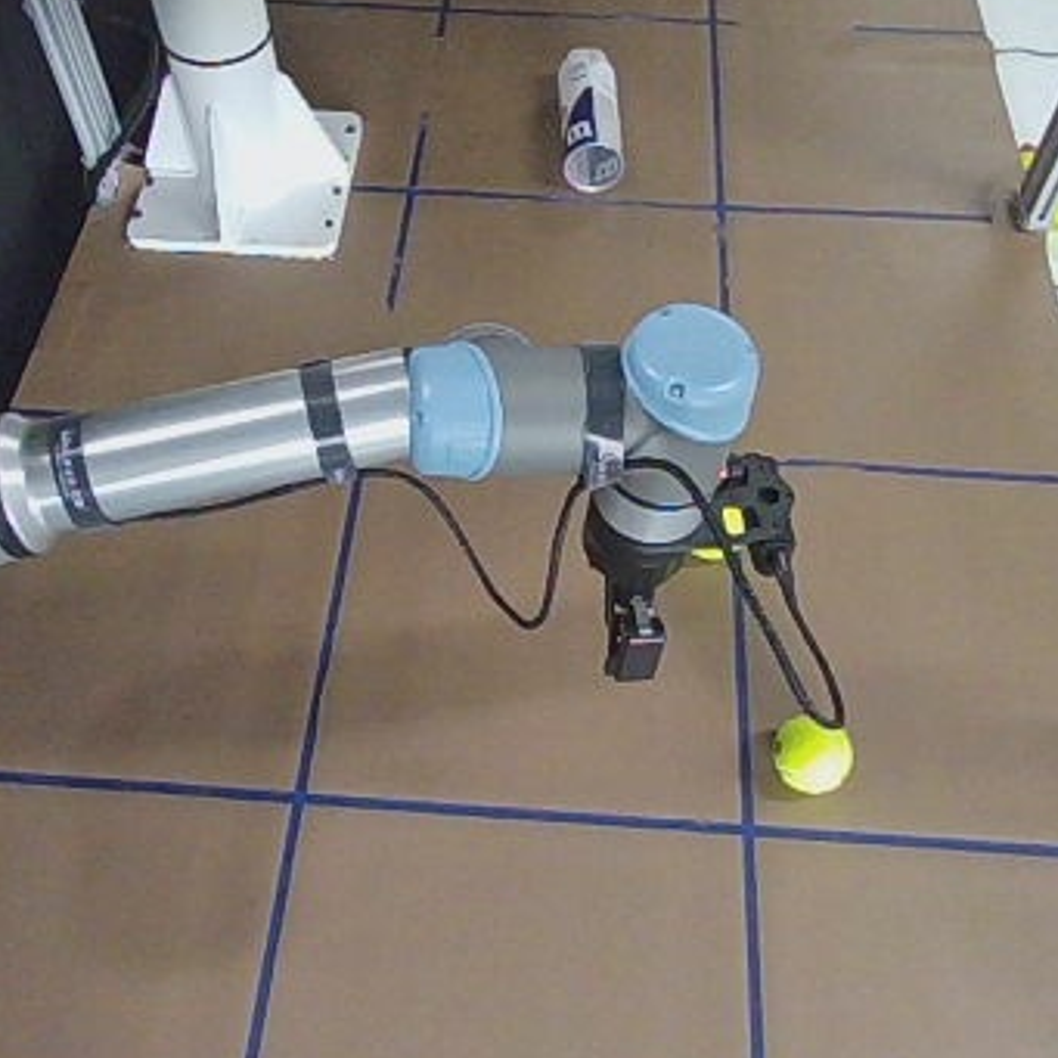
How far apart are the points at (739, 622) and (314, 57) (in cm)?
103.6
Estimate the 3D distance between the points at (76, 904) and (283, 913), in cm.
17.7
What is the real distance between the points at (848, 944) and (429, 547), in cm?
53.0
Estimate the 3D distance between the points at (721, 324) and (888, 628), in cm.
59.4
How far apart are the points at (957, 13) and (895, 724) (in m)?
1.163
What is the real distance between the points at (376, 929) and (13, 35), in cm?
111.0
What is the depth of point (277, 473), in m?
0.752
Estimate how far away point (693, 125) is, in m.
1.557
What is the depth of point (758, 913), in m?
0.963
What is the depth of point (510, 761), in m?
1.040
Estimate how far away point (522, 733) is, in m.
1.057
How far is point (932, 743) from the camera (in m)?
1.054
